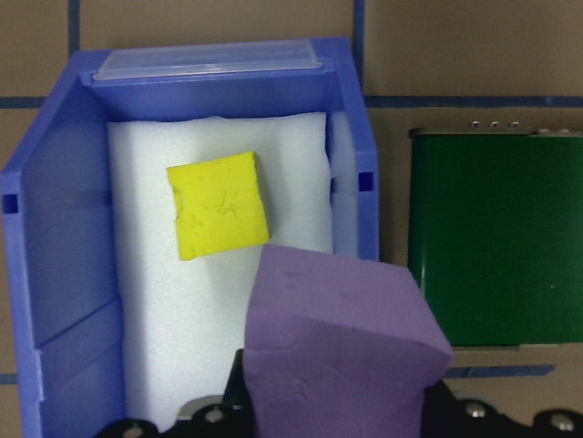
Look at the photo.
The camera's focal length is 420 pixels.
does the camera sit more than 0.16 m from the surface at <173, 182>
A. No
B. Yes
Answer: B. Yes
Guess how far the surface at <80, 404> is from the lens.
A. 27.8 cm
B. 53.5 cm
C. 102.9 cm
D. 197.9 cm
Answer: A. 27.8 cm
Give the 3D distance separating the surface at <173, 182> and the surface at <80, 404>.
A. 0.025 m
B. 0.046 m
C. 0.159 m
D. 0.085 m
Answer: C. 0.159 m
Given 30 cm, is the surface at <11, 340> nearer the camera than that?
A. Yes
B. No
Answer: B. No
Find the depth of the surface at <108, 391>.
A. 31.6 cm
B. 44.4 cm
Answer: A. 31.6 cm
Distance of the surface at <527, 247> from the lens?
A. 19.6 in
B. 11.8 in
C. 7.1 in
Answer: B. 11.8 in
